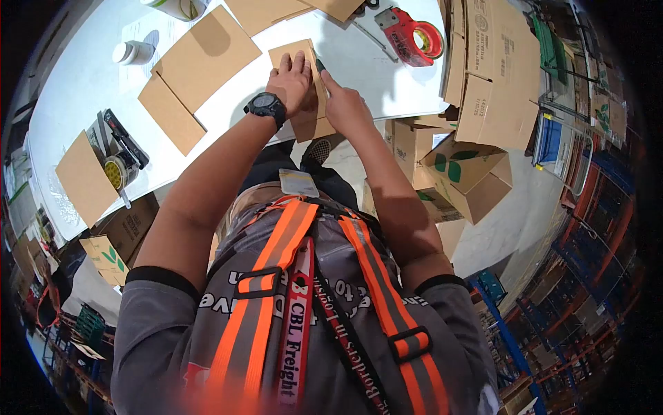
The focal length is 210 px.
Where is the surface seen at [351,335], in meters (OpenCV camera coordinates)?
(0.021, 0.110, 0.161)

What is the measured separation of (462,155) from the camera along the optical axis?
76.1 centimetres

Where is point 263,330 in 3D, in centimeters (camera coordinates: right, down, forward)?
(-4.7, 9.0, 13.5)

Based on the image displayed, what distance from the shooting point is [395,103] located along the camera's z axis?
437mm

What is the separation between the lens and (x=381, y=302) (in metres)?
0.199

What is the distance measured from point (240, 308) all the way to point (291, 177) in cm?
29.7

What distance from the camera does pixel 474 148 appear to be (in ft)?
2.350

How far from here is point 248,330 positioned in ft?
0.442

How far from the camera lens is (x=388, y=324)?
0.179 meters

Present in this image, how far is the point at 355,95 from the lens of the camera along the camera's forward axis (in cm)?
30.4

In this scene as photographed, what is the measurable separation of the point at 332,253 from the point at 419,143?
79.6 centimetres

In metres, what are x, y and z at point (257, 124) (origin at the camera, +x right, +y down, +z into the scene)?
(-0.101, -0.123, 0.276)

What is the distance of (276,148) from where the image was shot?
2.406 feet

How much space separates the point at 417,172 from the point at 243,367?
1001 mm

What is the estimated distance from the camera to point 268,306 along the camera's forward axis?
5.95 inches
